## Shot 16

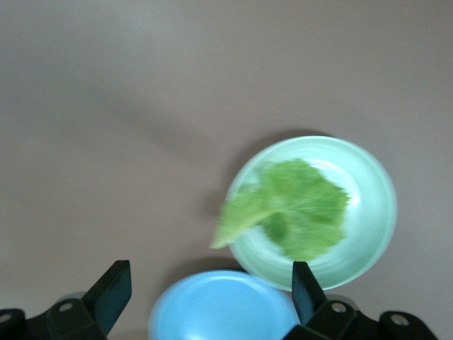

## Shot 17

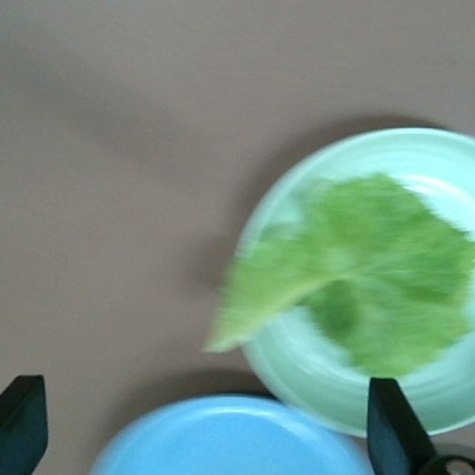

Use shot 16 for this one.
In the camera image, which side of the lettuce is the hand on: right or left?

left

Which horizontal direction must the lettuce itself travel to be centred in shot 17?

left

